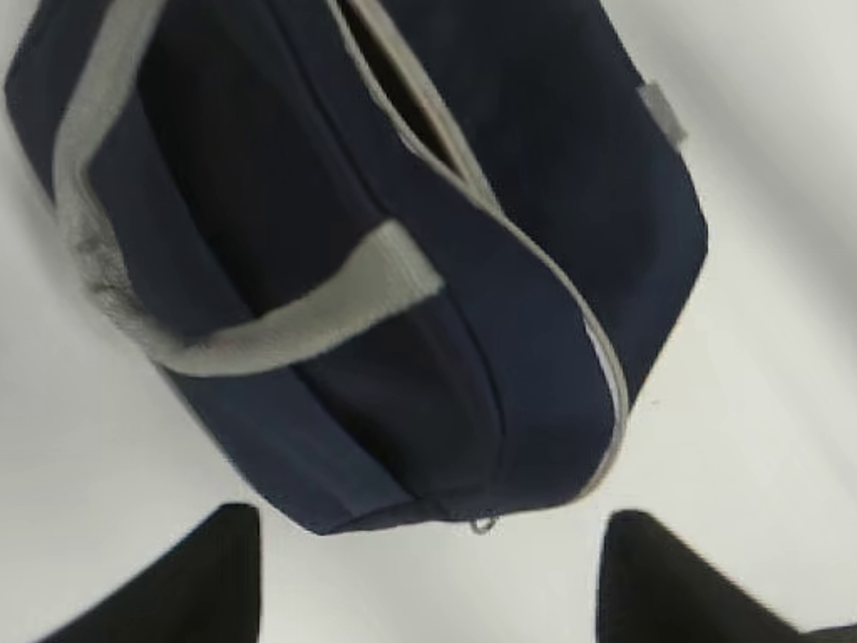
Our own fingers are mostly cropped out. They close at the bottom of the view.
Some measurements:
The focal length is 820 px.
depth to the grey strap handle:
8.1 inches.
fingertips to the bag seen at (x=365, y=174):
4.7 inches.
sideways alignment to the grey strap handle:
0.5 inches to the left.
